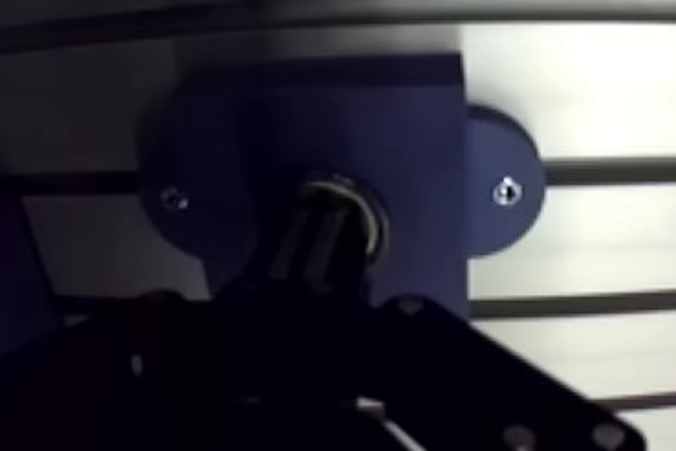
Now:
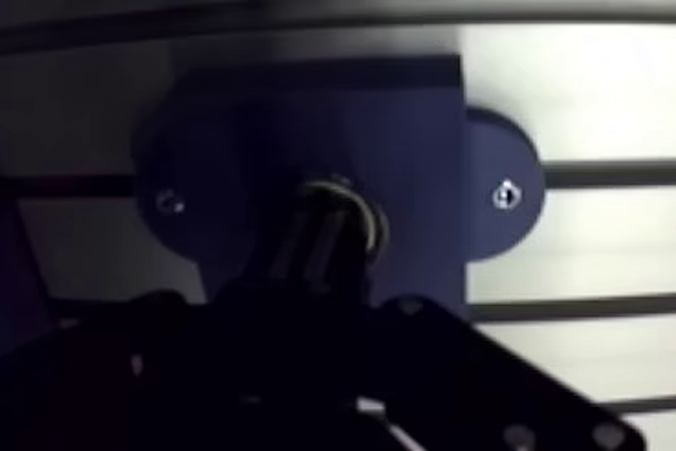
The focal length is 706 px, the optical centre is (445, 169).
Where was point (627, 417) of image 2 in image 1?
[624, 414]
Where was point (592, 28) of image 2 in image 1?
[592, 27]
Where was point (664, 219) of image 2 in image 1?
[663, 216]
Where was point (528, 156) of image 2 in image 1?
[529, 153]
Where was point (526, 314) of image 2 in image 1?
[524, 310]
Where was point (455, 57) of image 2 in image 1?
[455, 56]
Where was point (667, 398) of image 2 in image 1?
[664, 395]
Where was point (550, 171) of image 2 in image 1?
[550, 168]
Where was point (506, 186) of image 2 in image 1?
[507, 183]
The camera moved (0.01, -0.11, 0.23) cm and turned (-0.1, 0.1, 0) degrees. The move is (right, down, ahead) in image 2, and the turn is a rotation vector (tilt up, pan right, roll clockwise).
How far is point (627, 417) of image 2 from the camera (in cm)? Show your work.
Same point in image 1: (624, 414)
Lens distortion: too large to triangulate
Depth by eye ≈ 25.1 cm
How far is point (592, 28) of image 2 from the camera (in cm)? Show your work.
Same point in image 1: (592, 27)
Lens distortion: small
Corrected for the turn = (592, 27) rotated by (0.1, -0.1, 0) degrees = (591, 26)
Parallax in y = 26 − 28 = -2 px, too small to triangulate
Depth by eye ≈ 18.1 cm
